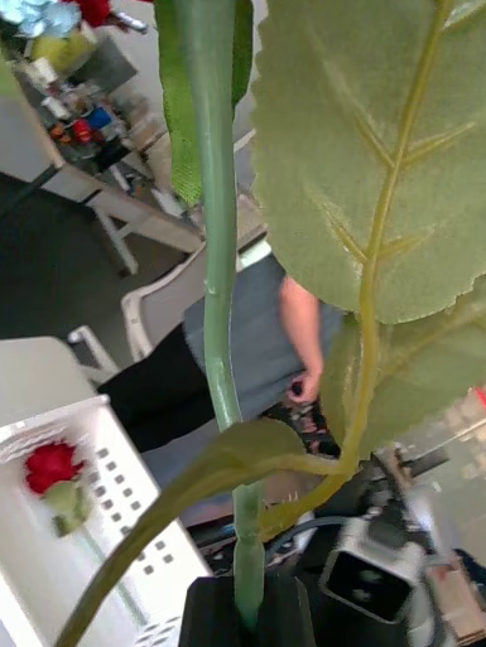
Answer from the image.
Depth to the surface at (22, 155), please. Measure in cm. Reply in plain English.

Seen from the camera, the surface at (22, 155) lies at a depth of 275.3 cm.

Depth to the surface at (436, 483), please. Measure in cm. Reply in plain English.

Seen from the camera, the surface at (436, 483) lies at a depth of 497.0 cm.

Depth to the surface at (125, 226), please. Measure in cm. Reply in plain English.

Seen from the camera, the surface at (125, 226) lies at a depth of 381.5 cm.

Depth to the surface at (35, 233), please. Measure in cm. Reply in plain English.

Seen from the camera, the surface at (35, 233) lies at a depth of 278.3 cm.

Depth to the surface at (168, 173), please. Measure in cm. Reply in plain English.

Seen from the camera, the surface at (168, 173) lies at a depth of 274.3 cm.

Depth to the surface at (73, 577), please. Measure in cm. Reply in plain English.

Seen from the camera, the surface at (73, 577) lies at a depth of 68.4 cm.

